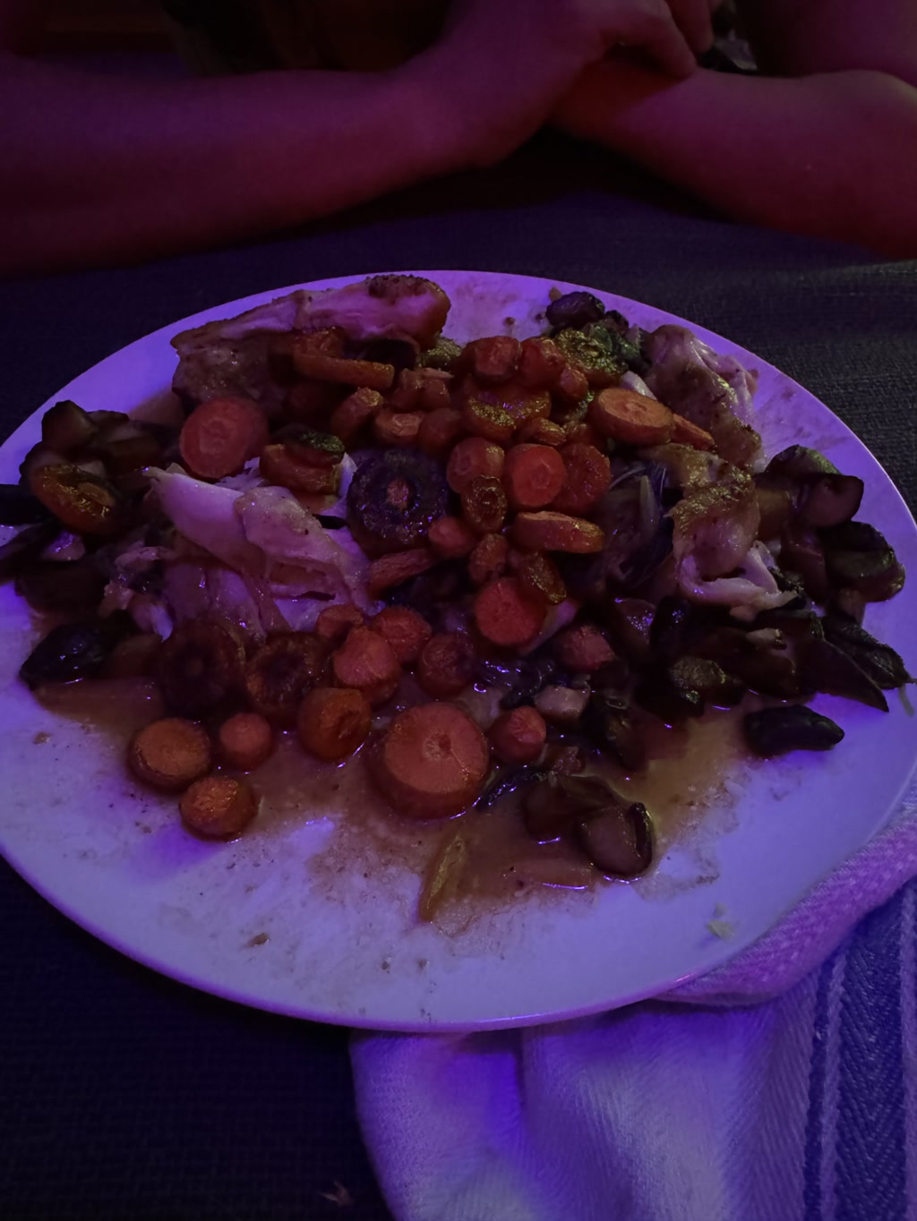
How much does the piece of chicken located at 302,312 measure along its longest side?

Roughly 9.6 cm.

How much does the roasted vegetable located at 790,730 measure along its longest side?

Roughly 2.8 cm.

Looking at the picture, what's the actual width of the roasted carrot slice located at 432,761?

Roughly 3.3 cm.

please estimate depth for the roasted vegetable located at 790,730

Roughly 33.6 cm.

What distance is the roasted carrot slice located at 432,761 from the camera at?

Roughly 33.2 cm.

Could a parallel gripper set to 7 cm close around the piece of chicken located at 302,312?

Yes.

